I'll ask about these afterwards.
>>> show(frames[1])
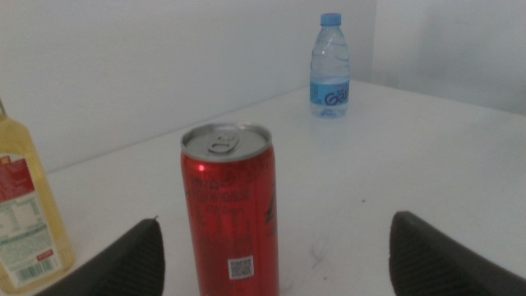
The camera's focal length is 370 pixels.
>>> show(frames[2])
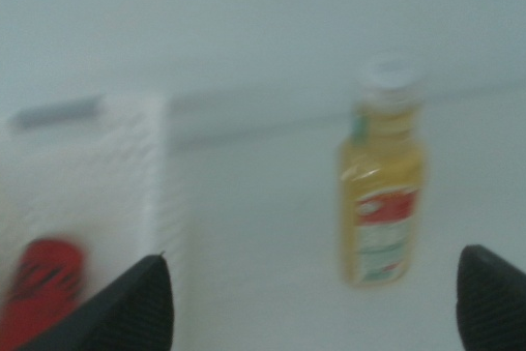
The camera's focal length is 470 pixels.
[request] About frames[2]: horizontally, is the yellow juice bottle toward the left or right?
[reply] right
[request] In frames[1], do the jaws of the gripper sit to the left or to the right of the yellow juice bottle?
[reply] right
